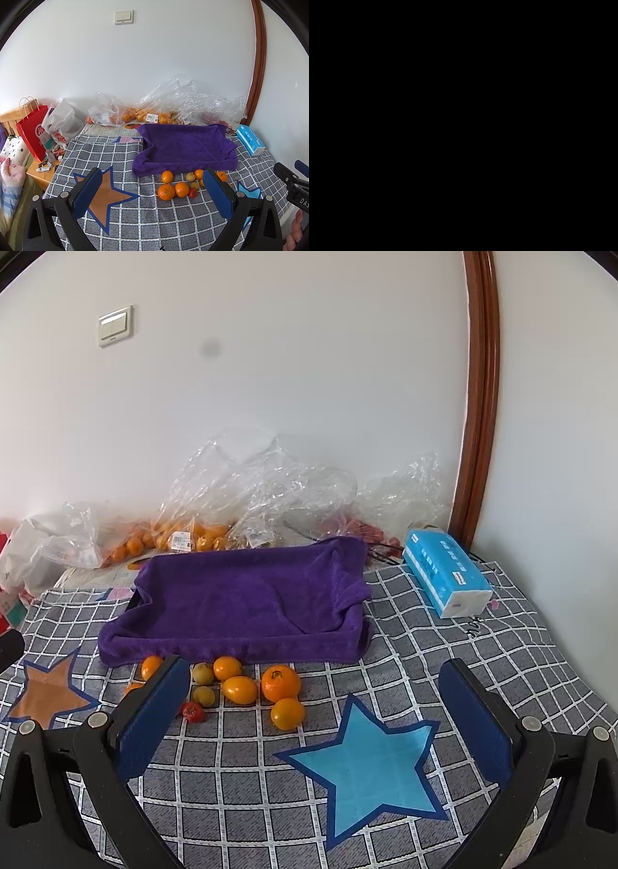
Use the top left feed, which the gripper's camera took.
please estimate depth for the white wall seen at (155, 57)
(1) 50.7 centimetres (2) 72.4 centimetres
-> (1) 50.7 centimetres
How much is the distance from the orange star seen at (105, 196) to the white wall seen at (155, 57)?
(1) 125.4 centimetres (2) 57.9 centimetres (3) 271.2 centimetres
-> (2) 57.9 centimetres
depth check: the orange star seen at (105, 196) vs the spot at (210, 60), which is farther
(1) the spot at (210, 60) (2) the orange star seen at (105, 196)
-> (1) the spot at (210, 60)
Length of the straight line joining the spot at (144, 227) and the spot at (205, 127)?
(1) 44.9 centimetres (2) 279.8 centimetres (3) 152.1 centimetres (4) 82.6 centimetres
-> (1) 44.9 centimetres
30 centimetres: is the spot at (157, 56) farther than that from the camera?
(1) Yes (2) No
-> (1) Yes
